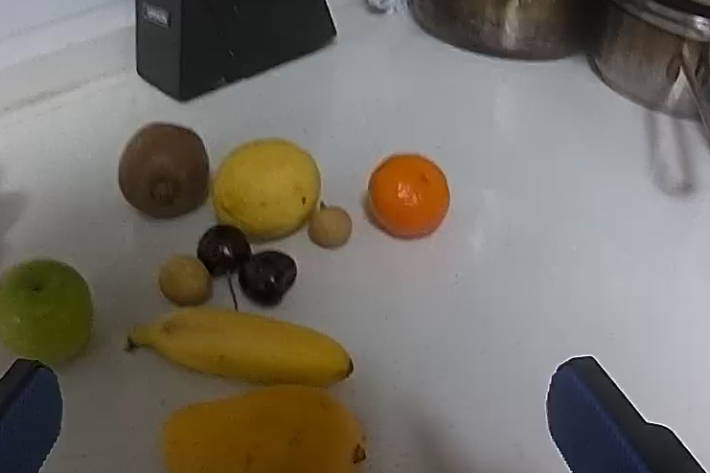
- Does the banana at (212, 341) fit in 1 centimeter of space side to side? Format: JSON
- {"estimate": false}
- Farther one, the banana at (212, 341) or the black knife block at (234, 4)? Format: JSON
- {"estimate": "black knife block"}
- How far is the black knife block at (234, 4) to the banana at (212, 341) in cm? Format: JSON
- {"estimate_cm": 29.6}
